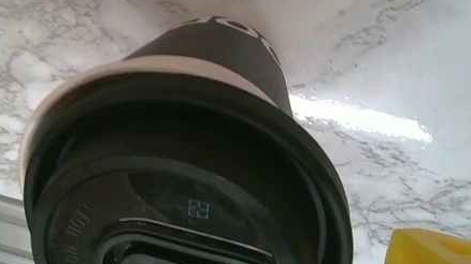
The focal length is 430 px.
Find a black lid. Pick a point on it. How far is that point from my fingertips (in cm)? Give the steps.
Where the fingertips would meet: pixel (181, 245), depth ≈ 9.3 cm
Black lid: pixel (190, 221), depth ≈ 10.2 cm
Ahead = object depth - fingertip depth = 10.2 - 9.3 = 0.9 cm
Right of the fingertips ≈ 0.2 cm
Down from the fingertips ≈ -0.3 cm
Total distance = sqrt(ahead^2 + right^2 + down^2) = sqrt(0.9^2 + 0.2^2 + (-0.3)^2) = 1.0 cm
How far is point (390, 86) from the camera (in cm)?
20.0
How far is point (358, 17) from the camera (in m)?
0.192
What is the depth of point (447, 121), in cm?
20.0
